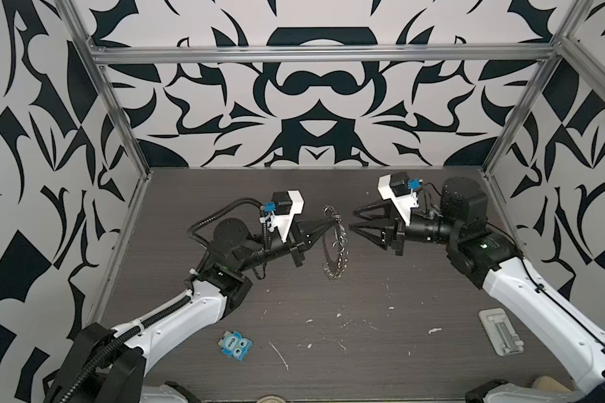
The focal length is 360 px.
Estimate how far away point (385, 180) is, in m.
0.609
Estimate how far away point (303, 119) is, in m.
1.120
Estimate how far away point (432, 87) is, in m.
1.052
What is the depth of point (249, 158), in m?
1.241
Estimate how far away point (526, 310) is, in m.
0.500
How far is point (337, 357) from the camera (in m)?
0.855
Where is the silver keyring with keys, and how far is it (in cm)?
(354, 278), 97.3 cm
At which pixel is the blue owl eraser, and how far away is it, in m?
(233, 344), 0.850 m
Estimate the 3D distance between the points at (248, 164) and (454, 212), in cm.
81.8
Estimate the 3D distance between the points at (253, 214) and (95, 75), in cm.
70.4
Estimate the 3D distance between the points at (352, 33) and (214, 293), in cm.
72.5
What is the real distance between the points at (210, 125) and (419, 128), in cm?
66.1
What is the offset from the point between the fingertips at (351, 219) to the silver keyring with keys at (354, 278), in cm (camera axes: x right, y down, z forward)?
4.6, 16.9, 28.4
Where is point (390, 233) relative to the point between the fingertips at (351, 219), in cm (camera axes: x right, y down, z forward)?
6.0, 2.3, -5.9
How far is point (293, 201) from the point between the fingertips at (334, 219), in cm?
12.1
